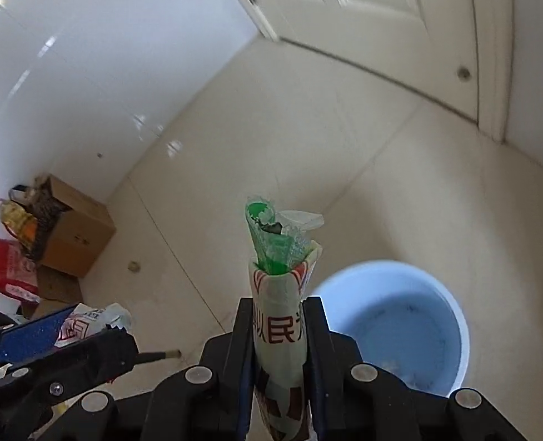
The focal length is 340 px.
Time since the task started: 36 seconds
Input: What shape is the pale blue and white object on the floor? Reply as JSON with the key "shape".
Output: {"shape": "round"}
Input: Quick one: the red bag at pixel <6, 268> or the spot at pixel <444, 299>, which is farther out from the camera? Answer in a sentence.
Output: The red bag is the more distant one.
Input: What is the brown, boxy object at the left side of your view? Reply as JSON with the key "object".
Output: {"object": "cardboard box"}
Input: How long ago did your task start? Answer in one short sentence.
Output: My task started 36 seconds ago.
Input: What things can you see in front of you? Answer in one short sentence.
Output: I can see a crumpled wrapper in my black gripper, a round object, a tiled floor, a cardboard box, a door and some colourful items at the left.
